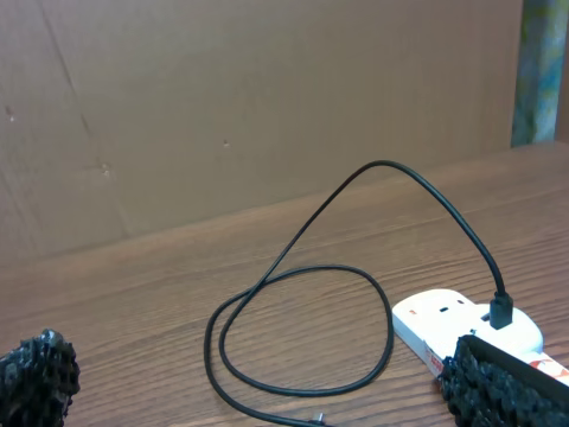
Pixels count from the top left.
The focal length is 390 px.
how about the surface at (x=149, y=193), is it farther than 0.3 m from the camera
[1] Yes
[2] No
[1]
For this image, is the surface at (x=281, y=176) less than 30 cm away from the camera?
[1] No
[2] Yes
[1]
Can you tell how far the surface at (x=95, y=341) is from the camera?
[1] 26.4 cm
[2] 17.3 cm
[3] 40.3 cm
[3]
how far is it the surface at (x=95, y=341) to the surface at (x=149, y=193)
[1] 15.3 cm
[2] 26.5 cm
[2]
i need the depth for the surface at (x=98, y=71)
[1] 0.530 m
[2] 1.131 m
[1]
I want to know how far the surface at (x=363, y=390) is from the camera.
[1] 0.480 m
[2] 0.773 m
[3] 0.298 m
[3]
